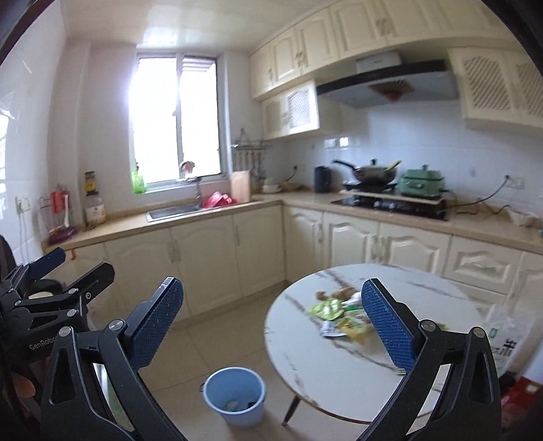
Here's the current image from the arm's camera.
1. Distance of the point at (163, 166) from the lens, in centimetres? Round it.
about 172 cm
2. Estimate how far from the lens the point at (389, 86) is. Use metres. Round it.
about 0.93 m
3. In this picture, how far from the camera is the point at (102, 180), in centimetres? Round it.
about 130 cm
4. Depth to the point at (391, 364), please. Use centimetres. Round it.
about 28 cm
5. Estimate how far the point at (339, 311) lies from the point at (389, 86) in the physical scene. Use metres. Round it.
about 1.23 m
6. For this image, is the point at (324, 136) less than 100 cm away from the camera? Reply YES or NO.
NO
